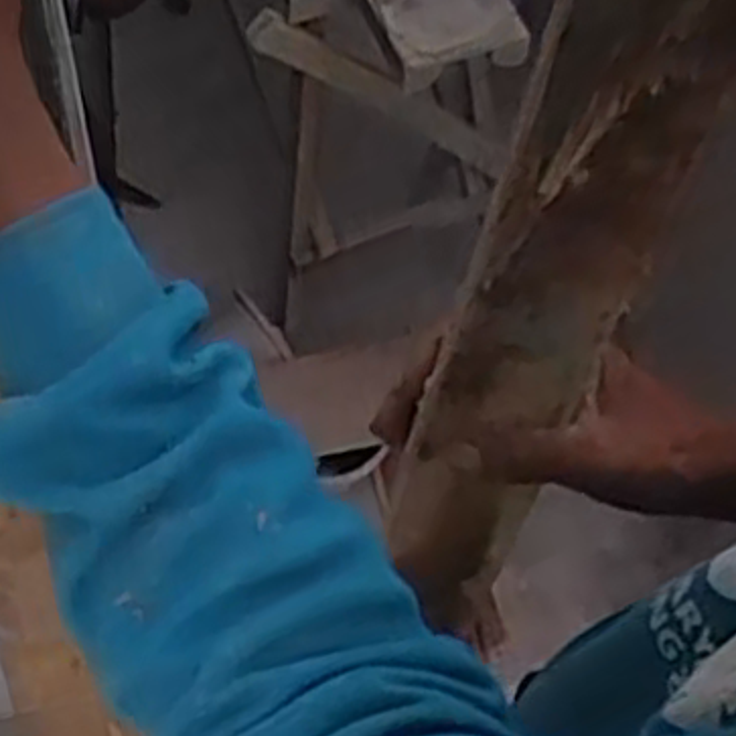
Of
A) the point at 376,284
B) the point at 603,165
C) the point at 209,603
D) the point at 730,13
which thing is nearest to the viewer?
the point at 209,603

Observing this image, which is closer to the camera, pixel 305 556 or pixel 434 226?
pixel 305 556

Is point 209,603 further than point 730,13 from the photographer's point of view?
No

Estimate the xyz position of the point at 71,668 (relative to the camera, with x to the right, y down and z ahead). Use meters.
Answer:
(-0.194, 0.197, 0.806)

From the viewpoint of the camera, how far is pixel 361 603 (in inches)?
13.74

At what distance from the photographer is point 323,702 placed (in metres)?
0.32

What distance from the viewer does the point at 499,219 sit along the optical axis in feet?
1.46

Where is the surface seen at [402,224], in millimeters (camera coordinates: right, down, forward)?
(60, -269, 2388)

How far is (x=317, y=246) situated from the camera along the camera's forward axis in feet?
7.62

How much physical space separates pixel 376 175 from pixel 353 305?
24.4 centimetres

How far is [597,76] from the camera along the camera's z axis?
0.40 meters

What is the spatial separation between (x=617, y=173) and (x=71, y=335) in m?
0.19

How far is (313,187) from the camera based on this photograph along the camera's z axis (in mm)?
2269

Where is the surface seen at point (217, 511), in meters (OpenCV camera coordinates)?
(-0.040, 0.038, 0.330)

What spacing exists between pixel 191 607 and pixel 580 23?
0.686ft

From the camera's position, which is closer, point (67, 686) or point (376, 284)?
point (67, 686)

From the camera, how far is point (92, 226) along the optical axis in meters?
0.34

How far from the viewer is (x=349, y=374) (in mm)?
2395

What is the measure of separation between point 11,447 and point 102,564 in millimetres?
40

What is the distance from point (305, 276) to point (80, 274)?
2006 millimetres

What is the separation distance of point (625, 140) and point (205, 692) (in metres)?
0.22

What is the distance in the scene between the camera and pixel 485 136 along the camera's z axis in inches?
92.20

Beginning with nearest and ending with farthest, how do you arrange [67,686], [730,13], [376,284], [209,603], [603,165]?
[209,603] < [730,13] < [603,165] < [67,686] < [376,284]
